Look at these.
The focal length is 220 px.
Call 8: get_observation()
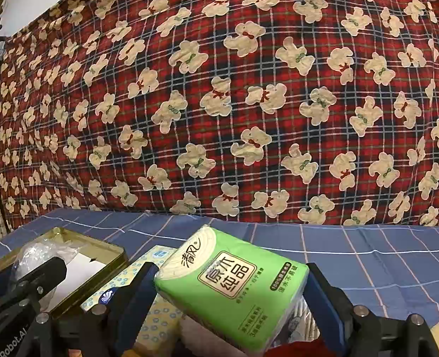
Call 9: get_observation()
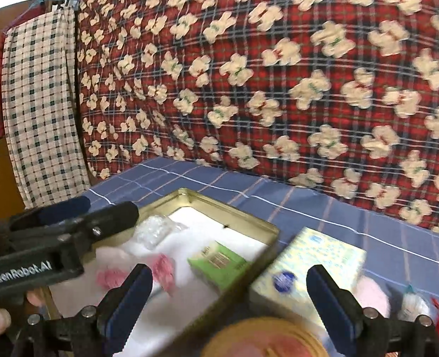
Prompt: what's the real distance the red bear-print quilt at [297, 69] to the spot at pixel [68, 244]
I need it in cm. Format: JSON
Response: {"answer_cm": 41.9}

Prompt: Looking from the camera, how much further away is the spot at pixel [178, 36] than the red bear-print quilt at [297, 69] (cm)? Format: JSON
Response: {"answer_cm": 9.6}

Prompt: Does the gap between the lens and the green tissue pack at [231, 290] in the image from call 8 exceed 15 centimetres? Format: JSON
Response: {"answer": false}

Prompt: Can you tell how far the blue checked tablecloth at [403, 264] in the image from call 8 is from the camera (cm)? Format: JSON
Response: {"answer_cm": 22.9}

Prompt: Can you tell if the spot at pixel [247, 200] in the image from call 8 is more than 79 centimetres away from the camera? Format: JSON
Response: {"answer": false}

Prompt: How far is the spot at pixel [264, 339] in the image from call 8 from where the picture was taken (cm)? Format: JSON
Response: {"answer_cm": 6.6}

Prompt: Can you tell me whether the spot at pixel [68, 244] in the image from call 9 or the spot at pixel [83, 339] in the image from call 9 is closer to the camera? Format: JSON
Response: {"answer": "spot at pixel [83, 339] in the image from call 9"}

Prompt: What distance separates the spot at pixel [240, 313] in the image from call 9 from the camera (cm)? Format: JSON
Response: {"answer_cm": 20.7}

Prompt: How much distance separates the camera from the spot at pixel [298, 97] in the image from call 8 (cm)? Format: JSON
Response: {"answer_cm": 35.2}

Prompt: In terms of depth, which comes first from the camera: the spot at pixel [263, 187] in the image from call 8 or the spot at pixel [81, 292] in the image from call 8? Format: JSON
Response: {"answer": "spot at pixel [81, 292] in the image from call 8"}

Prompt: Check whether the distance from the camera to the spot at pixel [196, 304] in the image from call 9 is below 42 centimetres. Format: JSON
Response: {"answer": true}

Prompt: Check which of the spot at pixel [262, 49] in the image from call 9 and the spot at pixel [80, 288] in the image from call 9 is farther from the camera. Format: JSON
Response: {"answer": "spot at pixel [262, 49] in the image from call 9"}

